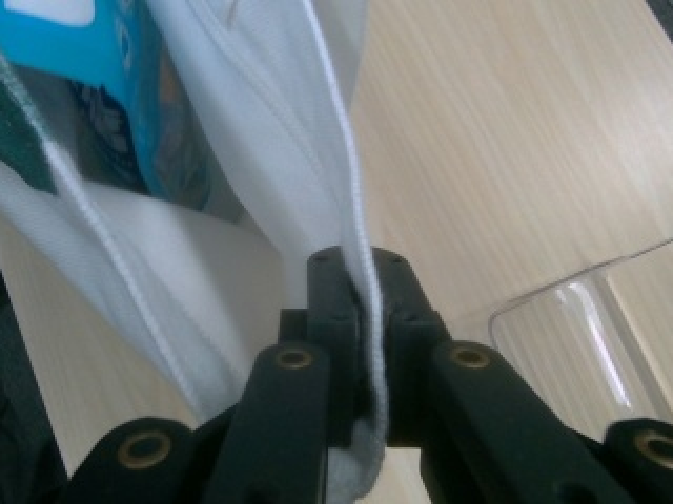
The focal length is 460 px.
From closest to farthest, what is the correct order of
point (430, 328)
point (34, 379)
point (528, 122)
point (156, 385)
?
point (430, 328) < point (156, 385) < point (34, 379) < point (528, 122)

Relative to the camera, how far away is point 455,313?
34.3 cm

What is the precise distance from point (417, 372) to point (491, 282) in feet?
0.966

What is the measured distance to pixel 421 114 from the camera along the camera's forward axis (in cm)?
37.8

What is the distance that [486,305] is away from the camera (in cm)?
35.0

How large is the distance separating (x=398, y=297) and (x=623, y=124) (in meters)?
0.420

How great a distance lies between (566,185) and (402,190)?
0.141m

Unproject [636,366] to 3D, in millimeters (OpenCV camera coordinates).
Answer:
(228, 88, 360)

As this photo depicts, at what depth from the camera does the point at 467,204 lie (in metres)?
0.366

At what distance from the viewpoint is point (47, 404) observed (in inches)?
11.00

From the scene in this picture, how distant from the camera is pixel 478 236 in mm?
361

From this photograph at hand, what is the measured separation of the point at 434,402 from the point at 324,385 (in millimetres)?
17

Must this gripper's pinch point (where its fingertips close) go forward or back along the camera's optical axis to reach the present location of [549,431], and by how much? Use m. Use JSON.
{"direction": "back", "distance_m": 0.056}

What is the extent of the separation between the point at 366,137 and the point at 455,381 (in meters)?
0.318

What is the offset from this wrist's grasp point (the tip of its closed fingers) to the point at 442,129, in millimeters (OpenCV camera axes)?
(84, -107, 266)

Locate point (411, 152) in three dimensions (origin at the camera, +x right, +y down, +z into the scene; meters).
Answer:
(0.059, -0.080, 0.368)

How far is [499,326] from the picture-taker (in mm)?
347

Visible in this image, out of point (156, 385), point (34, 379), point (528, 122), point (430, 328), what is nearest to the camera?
point (430, 328)

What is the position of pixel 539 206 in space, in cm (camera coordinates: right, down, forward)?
(16.3, -3.6, 37.7)

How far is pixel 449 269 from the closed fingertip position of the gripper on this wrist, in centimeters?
25.2

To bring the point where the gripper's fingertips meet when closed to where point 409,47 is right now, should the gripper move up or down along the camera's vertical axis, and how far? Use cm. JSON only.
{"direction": "up", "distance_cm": 18.1}

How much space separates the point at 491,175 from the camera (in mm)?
376

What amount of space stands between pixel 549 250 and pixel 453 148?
11.2 cm

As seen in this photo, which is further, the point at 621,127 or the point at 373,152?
the point at 621,127

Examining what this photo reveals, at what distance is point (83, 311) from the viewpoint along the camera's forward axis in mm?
296

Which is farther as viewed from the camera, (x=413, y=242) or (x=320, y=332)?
(x=413, y=242)

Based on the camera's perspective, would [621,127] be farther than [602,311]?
Yes
